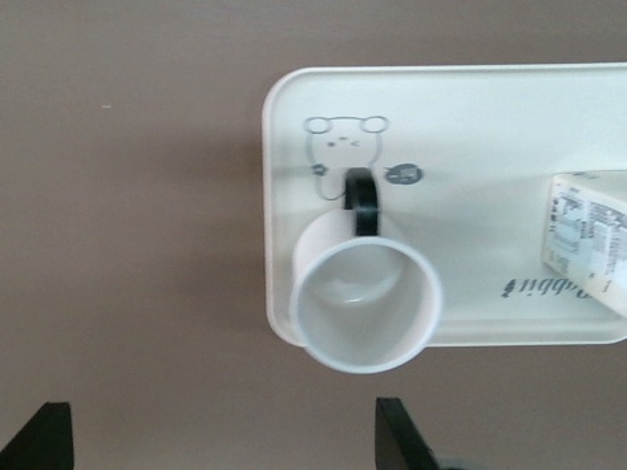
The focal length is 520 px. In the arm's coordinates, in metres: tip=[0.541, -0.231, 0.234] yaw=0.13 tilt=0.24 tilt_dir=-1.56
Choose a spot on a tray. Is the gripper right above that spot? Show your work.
Tray: pixel (469, 104)
Going straight down, the gripper lands at: (254, 198)
Gap right in the picture ≈ 0.155 m
Gap up in the picture ≈ 0.067 m
Picture right, in the arm's axes = (cos(yaw), sin(yaw)) = (cos(0.13), sin(0.13)) = (0.992, 0.130)
Picture up, in the arm's axes = (-sin(yaw), cos(yaw)) = (-0.130, 0.992)
Move = gap right × picture right + gap up × picture up = 0.155 × (0.992, 0.130) + 0.067 × (-0.130, 0.992) = (0.145, 0.087) m
Target = tip + move = (0.541, -0.231) + (0.145, 0.087) = (0.686, -0.144) m
Distance to move = √(0.145² + 0.087²) = 0.169 m
Lined up (within 0.02 m)? 0.169 ≥ 0.02, so no
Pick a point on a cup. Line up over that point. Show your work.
Cup: pixel (364, 306)
Going straight down, the gripper lands at: (254, 198)
Gap right in the picture ≈ 0.086 m
Gap up in the picture ≈ -0.088 m
Picture right, in the arm's axes = (cos(yaw), sin(yaw)) = (cos(0.13), sin(0.13)) = (0.992, 0.130)
Picture up, in the arm's axes = (-sin(yaw), cos(yaw)) = (-0.130, 0.992)
Move = gap right × picture right + gap up × picture up = 0.086 × (0.992, 0.130) + (-0.088) × (-0.130, 0.992) = (0.097, -0.076) m
Target = tip + move = (0.541, -0.231) + (0.097, -0.076) = (0.638, -0.307) m
Distance to move = √(0.097² + (-0.076)²) = 0.123 m
Already lined up (within 0.02 m)? 0.123 ≥ 0.02, so no
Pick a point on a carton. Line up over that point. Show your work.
Carton: pixel (614, 250)
Going straight down, the gripper lands at: (254, 198)
Gap right in the picture ≈ 0.230 m
Gap up in the picture ≈ -0.016 m
Picture right, in the arm's axes = (cos(yaw), sin(yaw)) = (cos(0.13), sin(0.13)) = (0.992, 0.130)
Picture up, in the arm's axes = (-sin(yaw), cos(yaw)) = (-0.130, 0.992)
Move = gap right × picture right + gap up × picture up = 0.230 × (0.992, 0.130) + (-0.016) × (-0.130, 0.992) = (0.230, 0.014) m
Target = tip + move = (0.541, -0.231) + (0.230, 0.014) = (0.771, -0.217) m
Distance to move = √(0.230² + 0.014²) = 0.230 m
Already lined up (within 0.02 m)? 0.230 ≥ 0.02, so no
